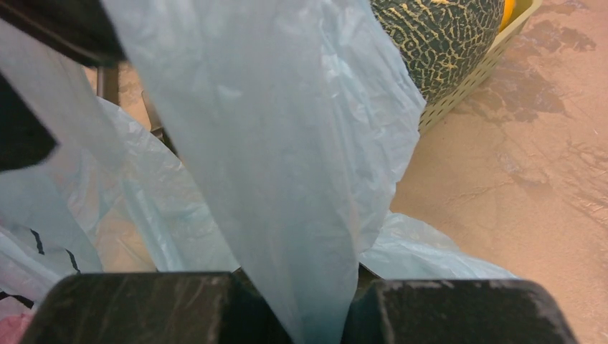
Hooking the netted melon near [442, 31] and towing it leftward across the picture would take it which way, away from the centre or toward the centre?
toward the centre
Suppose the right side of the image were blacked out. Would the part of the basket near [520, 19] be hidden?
yes
